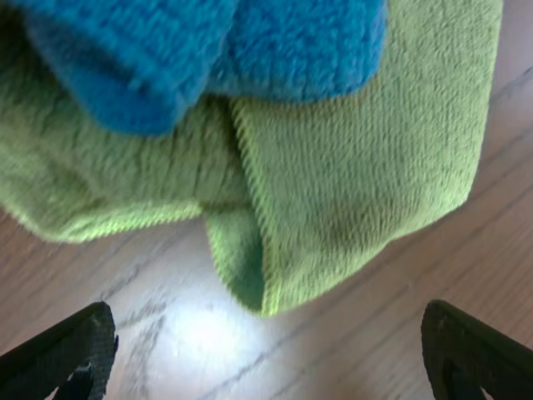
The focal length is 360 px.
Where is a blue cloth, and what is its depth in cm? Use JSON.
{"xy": [137, 53], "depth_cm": 6.0}
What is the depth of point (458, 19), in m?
0.111
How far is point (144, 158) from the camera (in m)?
0.092
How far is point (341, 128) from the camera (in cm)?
10.5
